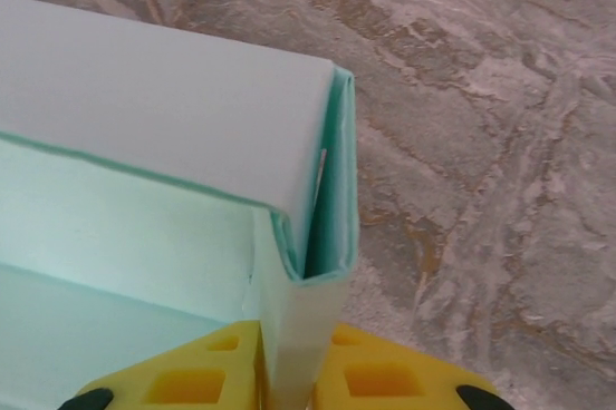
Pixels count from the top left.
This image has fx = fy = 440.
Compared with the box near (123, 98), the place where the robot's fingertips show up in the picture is lower.
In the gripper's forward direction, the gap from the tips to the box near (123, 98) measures 1.0 cm.
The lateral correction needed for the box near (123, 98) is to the left.
